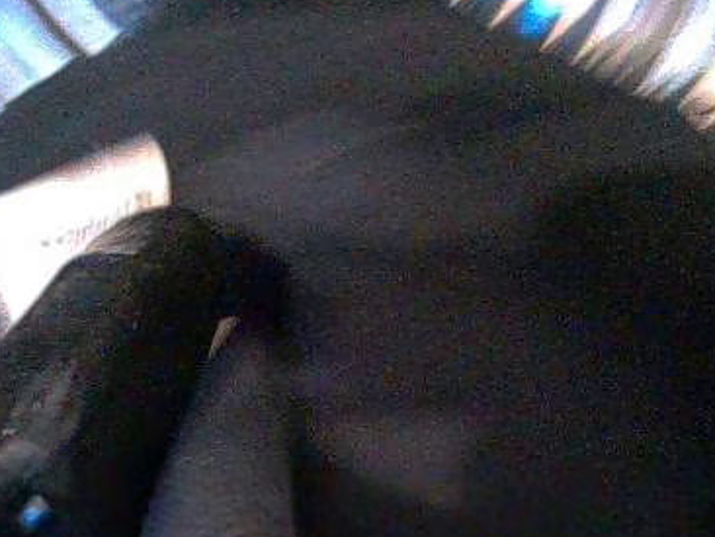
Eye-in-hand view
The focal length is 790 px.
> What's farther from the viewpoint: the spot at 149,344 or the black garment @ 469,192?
The black garment @ 469,192
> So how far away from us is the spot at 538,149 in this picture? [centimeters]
10.9 cm
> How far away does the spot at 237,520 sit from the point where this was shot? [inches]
2.6 in
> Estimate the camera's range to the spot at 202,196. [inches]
4.3 in
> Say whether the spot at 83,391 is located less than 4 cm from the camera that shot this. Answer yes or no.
No
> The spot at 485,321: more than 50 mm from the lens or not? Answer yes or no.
Yes
